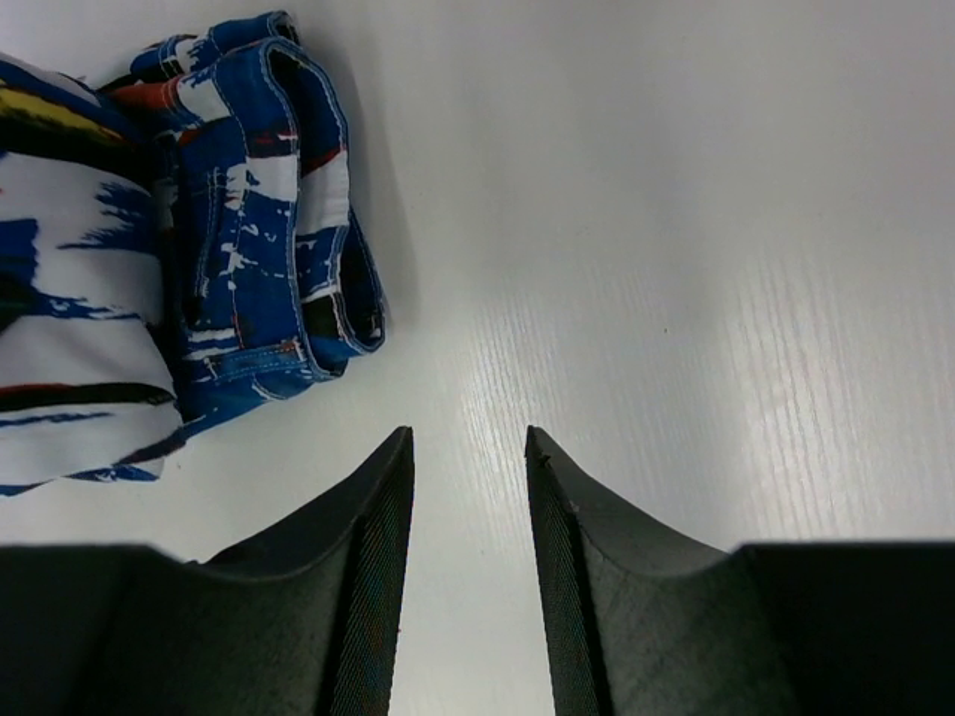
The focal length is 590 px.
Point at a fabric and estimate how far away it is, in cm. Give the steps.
Position in the image: (273, 290)
Endpoints: (210, 29), (290, 395)
Size in pixels = √((290 - 210)² + (395 - 29)²) = 375 px
True size ≈ 17.5 cm
Distance = focal length · true size / size in pixels = 590 · 17.5 / 375 = 27.5 cm
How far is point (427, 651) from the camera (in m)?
0.329
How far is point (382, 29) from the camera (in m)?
0.276
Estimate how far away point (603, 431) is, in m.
0.270
